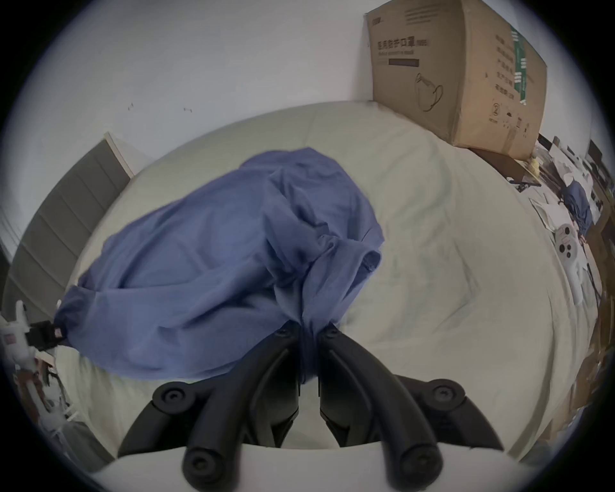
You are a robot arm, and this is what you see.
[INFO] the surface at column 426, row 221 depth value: 192 mm
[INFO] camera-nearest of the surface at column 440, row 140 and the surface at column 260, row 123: the surface at column 440, row 140
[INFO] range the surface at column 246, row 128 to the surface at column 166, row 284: 608 mm
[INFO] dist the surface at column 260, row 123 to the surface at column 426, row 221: 650 mm
